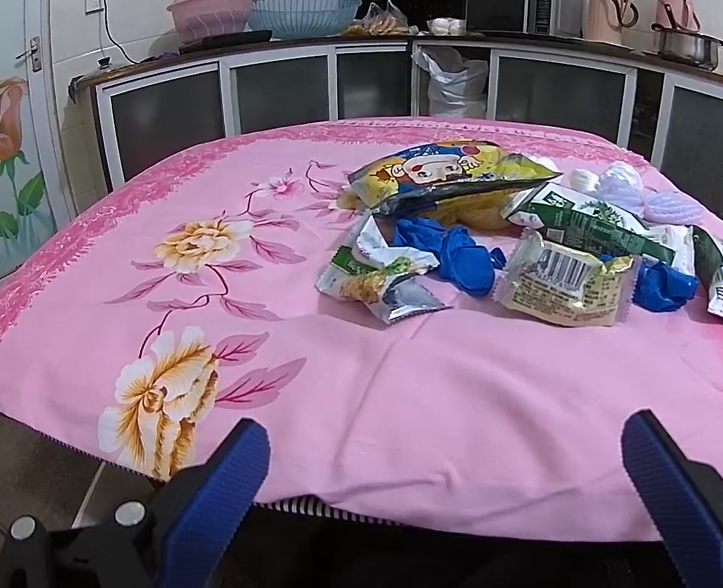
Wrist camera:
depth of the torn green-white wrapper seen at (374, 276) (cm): 24.6
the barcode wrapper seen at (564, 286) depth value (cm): 22.8
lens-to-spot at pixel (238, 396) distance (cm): 21.4
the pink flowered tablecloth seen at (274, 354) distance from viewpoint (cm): 23.5
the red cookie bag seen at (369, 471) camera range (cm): not found
